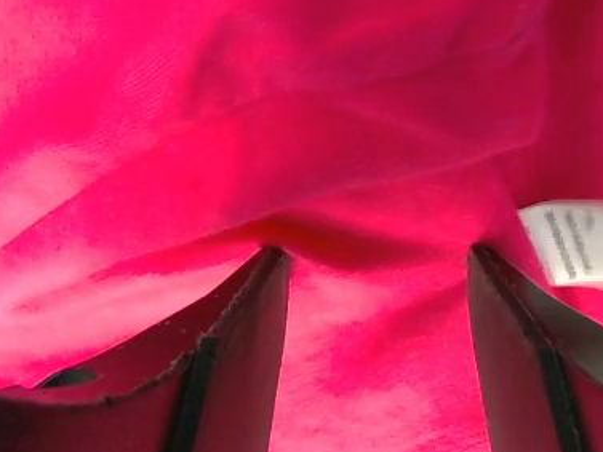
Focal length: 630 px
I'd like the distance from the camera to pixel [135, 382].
about 0.075 meters
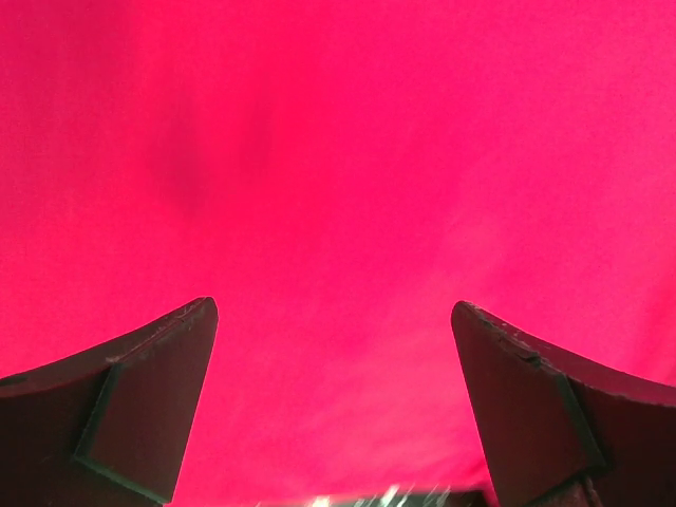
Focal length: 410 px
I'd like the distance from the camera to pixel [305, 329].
about 0.242 meters
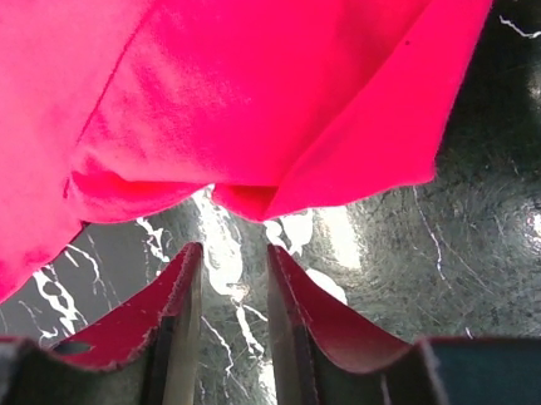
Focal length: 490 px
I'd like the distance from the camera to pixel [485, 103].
about 0.158 meters
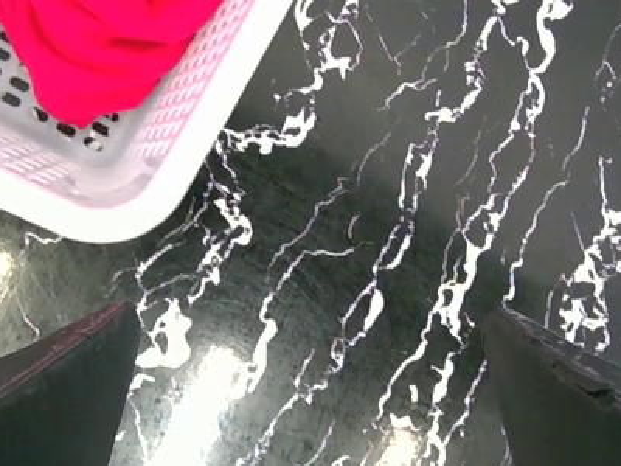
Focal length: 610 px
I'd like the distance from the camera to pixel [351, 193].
about 0.389 meters
